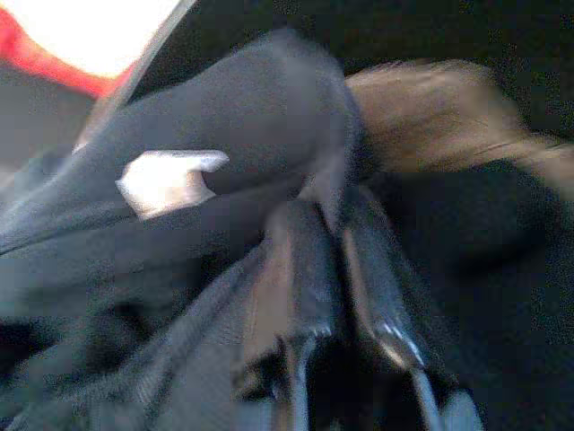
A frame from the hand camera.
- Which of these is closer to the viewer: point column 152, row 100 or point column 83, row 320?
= point column 83, row 320
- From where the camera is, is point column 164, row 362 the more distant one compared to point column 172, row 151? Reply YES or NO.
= NO
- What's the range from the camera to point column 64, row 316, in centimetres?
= 9.6
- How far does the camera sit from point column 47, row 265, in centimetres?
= 9.3
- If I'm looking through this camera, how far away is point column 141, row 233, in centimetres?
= 9.6
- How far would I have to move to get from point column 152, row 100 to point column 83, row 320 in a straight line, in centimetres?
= 7.1
